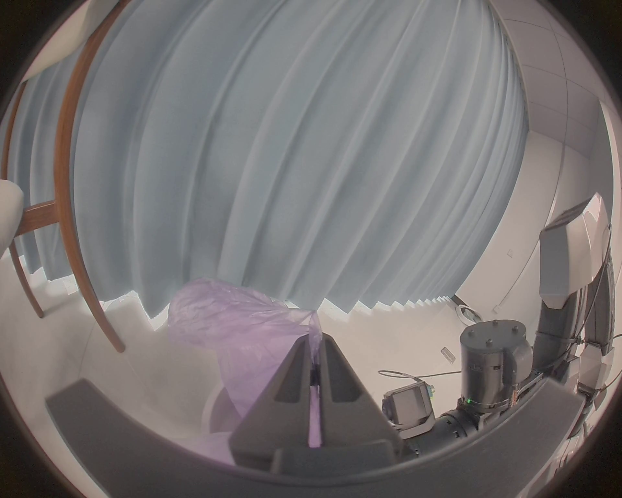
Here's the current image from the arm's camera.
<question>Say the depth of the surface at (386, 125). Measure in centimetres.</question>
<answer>About 39.9 cm</answer>
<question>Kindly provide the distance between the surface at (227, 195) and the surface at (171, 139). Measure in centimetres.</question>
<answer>About 16.1 cm</answer>
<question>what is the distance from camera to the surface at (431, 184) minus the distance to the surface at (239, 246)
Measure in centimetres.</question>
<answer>About 10.8 cm</answer>
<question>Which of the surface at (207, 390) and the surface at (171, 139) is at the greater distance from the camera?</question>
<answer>The surface at (207, 390)</answer>
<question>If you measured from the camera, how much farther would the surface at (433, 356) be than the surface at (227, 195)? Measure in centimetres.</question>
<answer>About 40.6 cm</answer>
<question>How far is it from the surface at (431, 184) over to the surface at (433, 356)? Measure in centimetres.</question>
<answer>About 91.6 cm</answer>
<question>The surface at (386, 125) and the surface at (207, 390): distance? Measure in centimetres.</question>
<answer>About 86.7 cm</answer>
